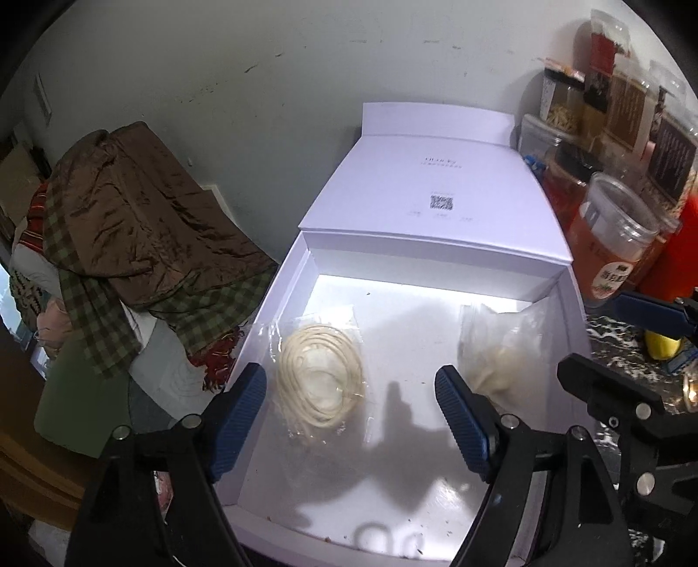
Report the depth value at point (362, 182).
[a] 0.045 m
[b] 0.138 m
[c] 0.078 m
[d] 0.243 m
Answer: [d] 0.243 m
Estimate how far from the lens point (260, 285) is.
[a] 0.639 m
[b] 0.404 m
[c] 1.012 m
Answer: [a] 0.639 m
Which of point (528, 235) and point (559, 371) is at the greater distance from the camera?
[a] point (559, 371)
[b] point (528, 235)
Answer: [b] point (528, 235)
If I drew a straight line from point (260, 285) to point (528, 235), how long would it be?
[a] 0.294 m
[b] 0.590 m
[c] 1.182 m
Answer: [b] 0.590 m
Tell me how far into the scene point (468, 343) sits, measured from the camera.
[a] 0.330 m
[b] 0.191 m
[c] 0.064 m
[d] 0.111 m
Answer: [b] 0.191 m
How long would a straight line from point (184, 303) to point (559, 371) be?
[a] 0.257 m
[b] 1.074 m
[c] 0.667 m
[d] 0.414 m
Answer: [c] 0.667 m
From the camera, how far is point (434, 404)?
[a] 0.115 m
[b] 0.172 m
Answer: [b] 0.172 m
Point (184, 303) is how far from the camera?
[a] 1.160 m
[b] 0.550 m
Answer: [b] 0.550 m
